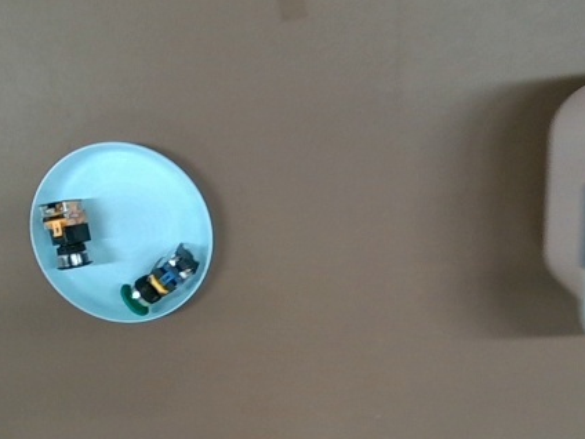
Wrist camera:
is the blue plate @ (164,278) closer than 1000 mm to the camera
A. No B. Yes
B.
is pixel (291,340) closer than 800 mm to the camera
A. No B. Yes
B.
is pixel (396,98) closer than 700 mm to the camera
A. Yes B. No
A.
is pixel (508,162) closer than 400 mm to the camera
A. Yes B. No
B.
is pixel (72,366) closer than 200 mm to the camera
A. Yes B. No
B.
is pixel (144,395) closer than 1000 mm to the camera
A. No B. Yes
B.
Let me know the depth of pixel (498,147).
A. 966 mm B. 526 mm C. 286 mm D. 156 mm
B.
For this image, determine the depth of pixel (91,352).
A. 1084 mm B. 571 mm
B.
